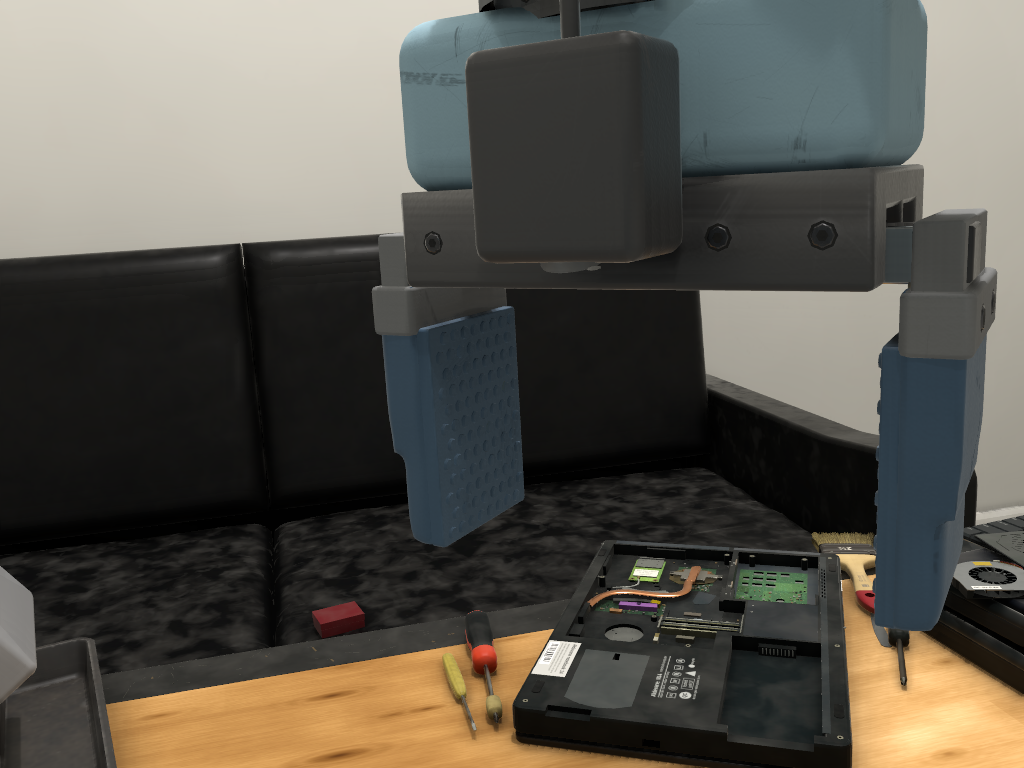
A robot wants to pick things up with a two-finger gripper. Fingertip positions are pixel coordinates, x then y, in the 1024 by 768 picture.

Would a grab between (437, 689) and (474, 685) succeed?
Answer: Yes

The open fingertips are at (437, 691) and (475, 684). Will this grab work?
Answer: Yes

